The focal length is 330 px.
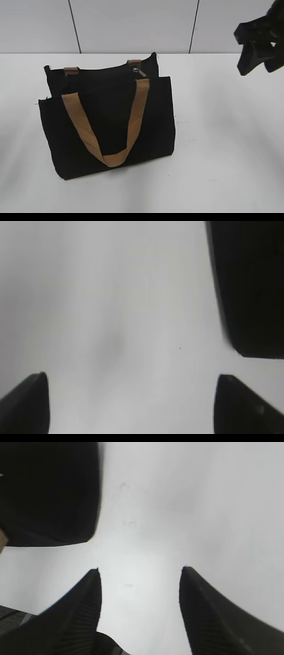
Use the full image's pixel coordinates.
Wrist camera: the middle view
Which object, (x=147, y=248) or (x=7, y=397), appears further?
(x=147, y=248)

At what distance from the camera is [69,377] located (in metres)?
0.258

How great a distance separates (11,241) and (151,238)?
11.2cm

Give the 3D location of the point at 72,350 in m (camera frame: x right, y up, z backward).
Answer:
(-0.055, -0.018, -0.258)

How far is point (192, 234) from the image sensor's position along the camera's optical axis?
0.270 metres

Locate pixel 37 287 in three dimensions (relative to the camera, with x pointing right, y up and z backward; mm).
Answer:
(-83, 31, -254)

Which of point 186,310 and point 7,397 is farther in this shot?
point 186,310

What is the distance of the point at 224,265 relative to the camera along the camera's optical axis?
0.849 feet

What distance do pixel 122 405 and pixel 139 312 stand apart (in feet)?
0.244

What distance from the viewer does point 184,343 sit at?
27.0 cm

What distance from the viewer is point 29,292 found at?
0.254m

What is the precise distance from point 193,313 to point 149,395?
0.075 metres

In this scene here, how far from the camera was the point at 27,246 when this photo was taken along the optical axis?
0.253 m

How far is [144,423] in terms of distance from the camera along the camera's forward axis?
0.870 feet

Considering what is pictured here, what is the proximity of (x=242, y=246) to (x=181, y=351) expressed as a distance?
0.093 m

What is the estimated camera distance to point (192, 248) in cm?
27.0

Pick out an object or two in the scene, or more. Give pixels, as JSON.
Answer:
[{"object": "bag", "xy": [276, 259]}]
